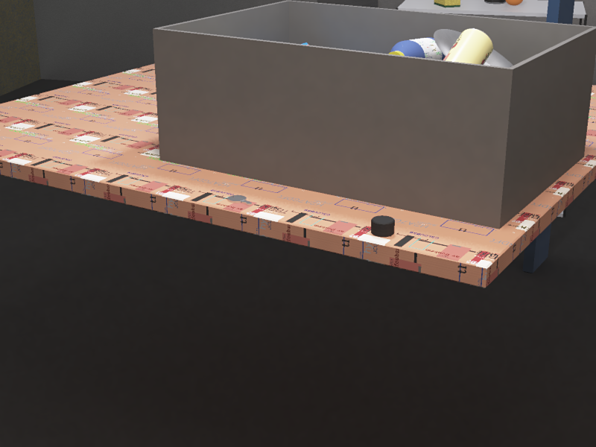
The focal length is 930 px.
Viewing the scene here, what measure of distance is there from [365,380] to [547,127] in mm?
1001

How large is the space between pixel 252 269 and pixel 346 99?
152.2 centimetres

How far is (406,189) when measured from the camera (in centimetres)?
132.8

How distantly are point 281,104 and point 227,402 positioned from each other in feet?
3.059

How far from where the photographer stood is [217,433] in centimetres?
199.5

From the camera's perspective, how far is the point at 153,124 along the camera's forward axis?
1781 mm

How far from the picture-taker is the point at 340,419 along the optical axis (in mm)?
2049

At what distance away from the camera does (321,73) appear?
1344 millimetres

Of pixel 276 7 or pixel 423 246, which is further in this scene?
pixel 276 7

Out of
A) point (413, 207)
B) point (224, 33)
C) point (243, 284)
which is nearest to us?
point (413, 207)

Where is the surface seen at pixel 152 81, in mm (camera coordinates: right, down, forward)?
(-335, -327, 2139)

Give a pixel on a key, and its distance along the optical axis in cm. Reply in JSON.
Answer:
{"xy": [238, 200], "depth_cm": 137.1}

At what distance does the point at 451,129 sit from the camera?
1.262 meters

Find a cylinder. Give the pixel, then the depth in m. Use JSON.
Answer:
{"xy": [382, 226], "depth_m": 1.234}

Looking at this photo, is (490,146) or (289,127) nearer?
(490,146)

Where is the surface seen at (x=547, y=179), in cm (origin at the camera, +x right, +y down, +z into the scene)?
(38.1, -6.8, 142.0)

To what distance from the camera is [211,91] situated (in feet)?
4.797

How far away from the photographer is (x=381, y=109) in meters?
1.310

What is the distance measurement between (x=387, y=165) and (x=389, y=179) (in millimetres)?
22
